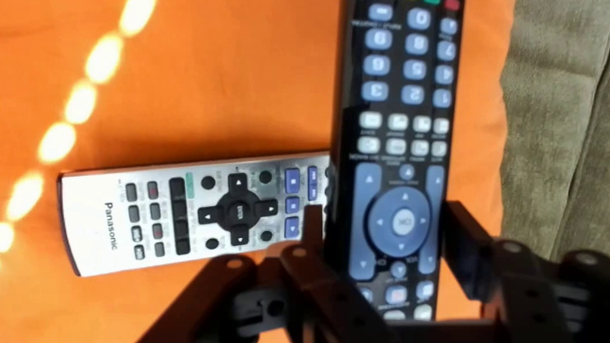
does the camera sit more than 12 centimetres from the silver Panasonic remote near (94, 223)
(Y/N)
Y
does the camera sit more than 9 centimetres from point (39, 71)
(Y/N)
Y
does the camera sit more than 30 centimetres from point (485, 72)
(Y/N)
N
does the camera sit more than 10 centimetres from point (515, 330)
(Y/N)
N
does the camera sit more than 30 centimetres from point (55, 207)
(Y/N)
N
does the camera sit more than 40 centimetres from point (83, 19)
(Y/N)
N
